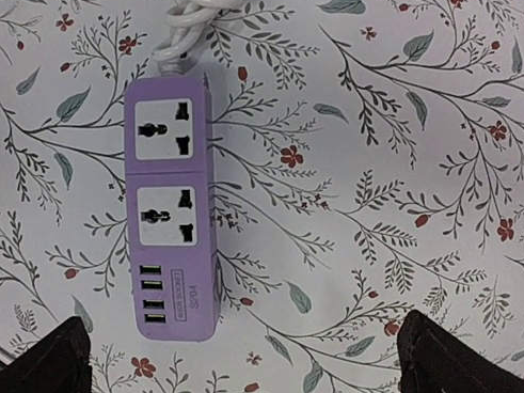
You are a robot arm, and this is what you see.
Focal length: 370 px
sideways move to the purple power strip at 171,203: 39 millimetres to the left
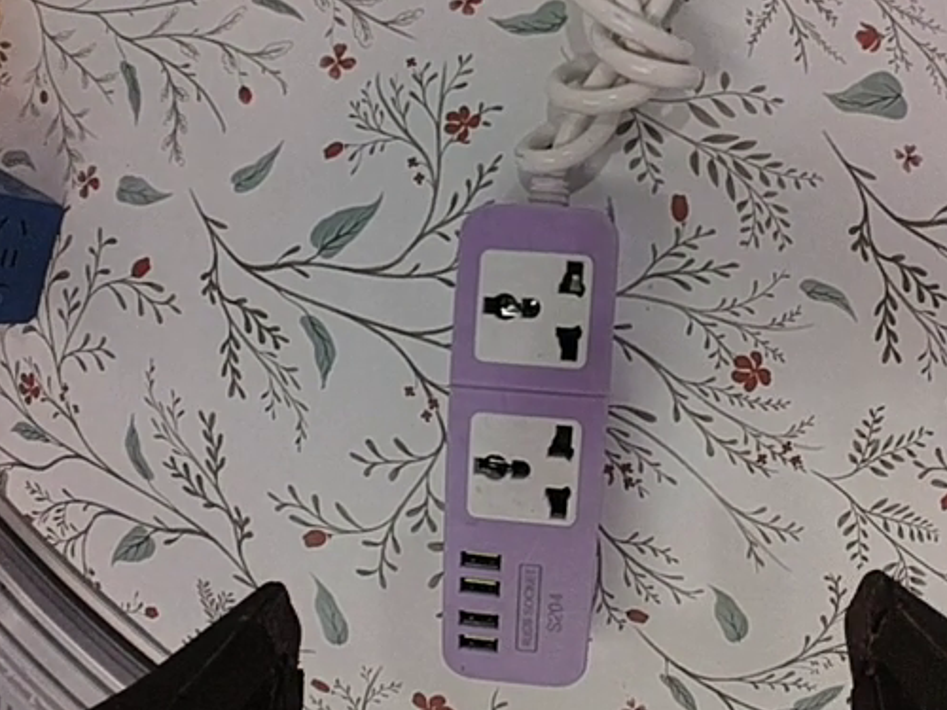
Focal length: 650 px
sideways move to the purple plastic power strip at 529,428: 12 millimetres to the left
